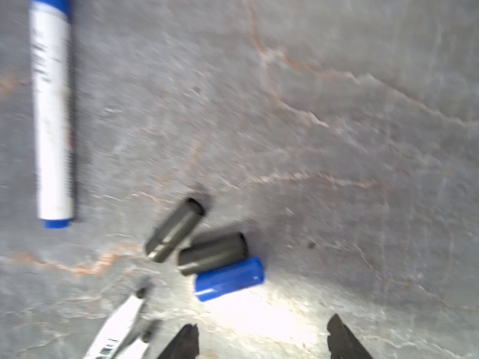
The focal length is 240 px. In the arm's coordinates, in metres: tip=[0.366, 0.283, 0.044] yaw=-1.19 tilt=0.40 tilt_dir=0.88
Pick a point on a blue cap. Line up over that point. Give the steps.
Blue cap: at (216, 283)
Spot straight below the gripper: (273, 297)
Gap right in the picture ≈ -0.027 m
Gap up in the picture ≈ 0.011 m
Picture right, in the arm's axes = (cos(yaw), sin(yaw)) = (cos(-1.19), sin(-1.19)) = (0.372, -0.928)
Picture up, in the arm's axes = (-sin(yaw), cos(yaw)) = (0.928, 0.372)
Move = gap right × picture right + gap up × picture up = -0.027 × (0.372, -0.928) + 0.011 × (0.928, 0.372) = (0.000, 0.029) m
New position = tip + move = (0.366, 0.283) + (0.000, 0.029) = (0.366, 0.312) m
Distance to move = √(0.000² + 0.029²) = 0.029 m
Lined up before moving (within 0.02 m)? 0.029 ≥ 0.02, so no
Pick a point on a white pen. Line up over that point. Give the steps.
White pen: at (50, 12)
Spot straight below the gripper: (273, 297)
Gap right in the picture ≈ -0.109 m
Gap up in the picture ≈ 0.135 m
Picture right, in the arm's axes = (cos(yaw), sin(yaw)) = (cos(-1.19), sin(-1.19)) = (0.372, -0.928)
Picture up, in the arm's axes = (-sin(yaw), cos(yaw)) = (0.928, 0.372)
Move = gap right × picture right + gap up × picture up = -0.109 × (0.372, -0.928) + 0.135 × (0.928, 0.372) = (0.085, 0.151) m
New position = tip + move = (0.366, 0.283) + (0.085, 0.151) = (0.451, 0.434) m
Distance to move = √(0.085² + 0.151²) = 0.173 m
Lined up before moving (within 0.02 m)? 0.173 ≥ 0.02, so no
